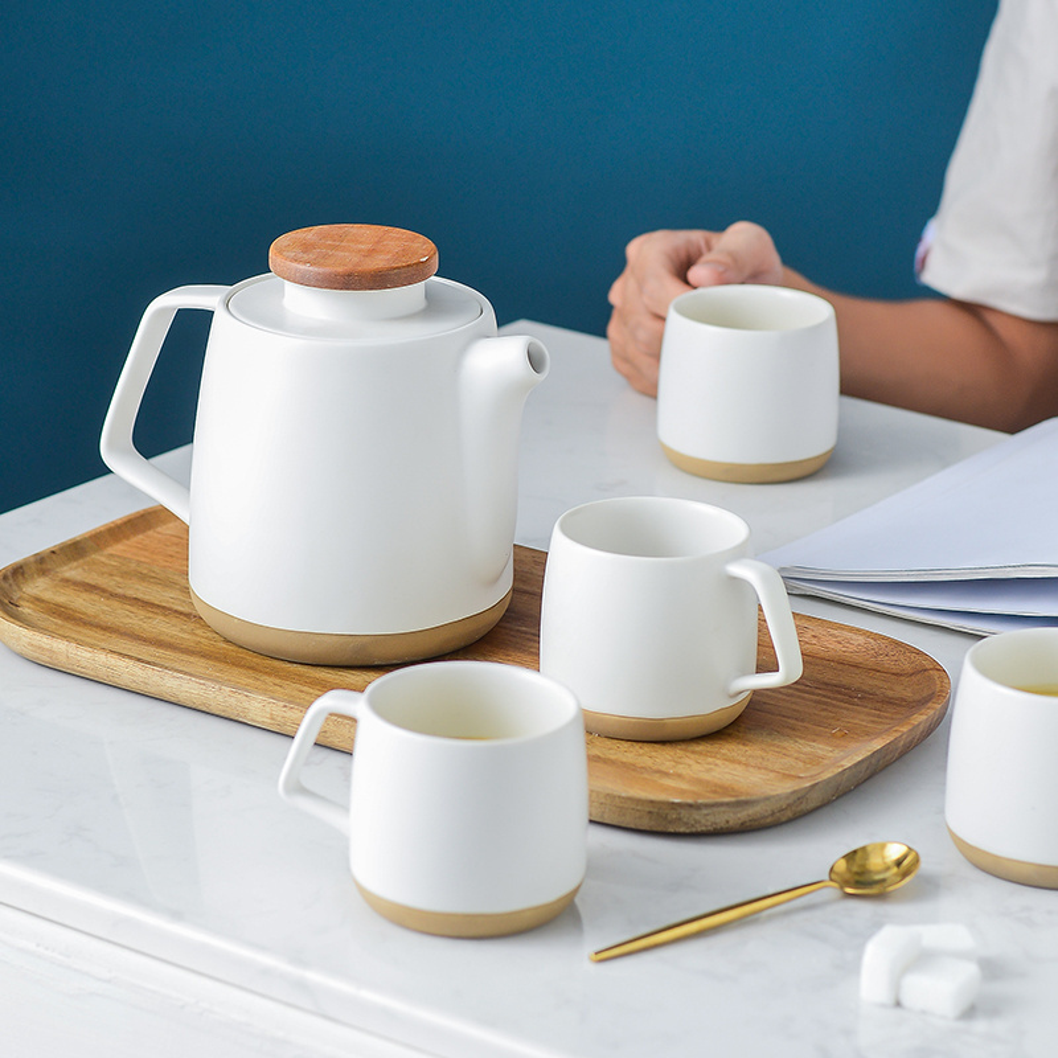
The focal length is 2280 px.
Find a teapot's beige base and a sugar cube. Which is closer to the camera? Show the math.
Teapot's beige base: at (349, 643), depth ≈ 94.4 cm
Sugar cube: at (939, 984), depth ≈ 75.5 cm
Depths: 75.5 < 94.4
Closer to the camera: sugar cube
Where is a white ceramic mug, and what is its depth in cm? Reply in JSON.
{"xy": [459, 796], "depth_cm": 75.6}
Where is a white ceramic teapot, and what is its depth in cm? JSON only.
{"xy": [343, 451], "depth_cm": 91.1}
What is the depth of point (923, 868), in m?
0.844
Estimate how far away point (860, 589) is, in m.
1.075
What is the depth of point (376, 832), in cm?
77.2
